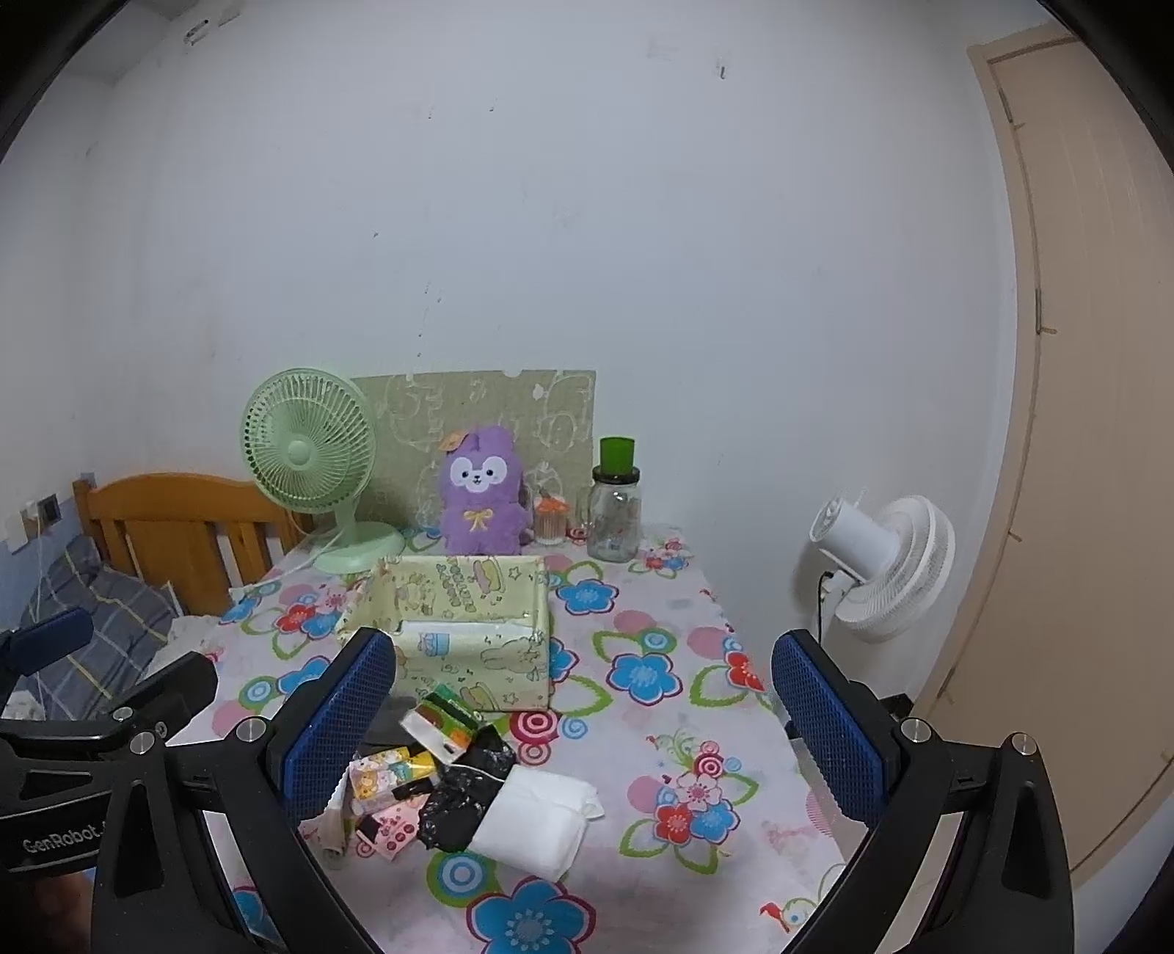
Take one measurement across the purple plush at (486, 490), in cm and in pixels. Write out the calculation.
Actual size ~ 13.1 cm
Edge pixels: (440, 492), (520, 489)
Apparent size = sqrt((520 - 440)**2 + (492 - 489)**2) = 80 px
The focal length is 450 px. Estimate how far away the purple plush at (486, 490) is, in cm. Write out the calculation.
Distance from the camera = focal length * actual size / apparent size = 450 * 13.1 / 80 = 73.7 cm
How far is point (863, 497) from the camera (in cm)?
84.7
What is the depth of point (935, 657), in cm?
103.0
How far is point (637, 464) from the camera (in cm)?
80.2
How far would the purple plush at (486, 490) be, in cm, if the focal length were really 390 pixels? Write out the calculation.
Distance from the camera = focal length * actual size / apparent size = 390 * 13.1 / 80 = 63.9 cm
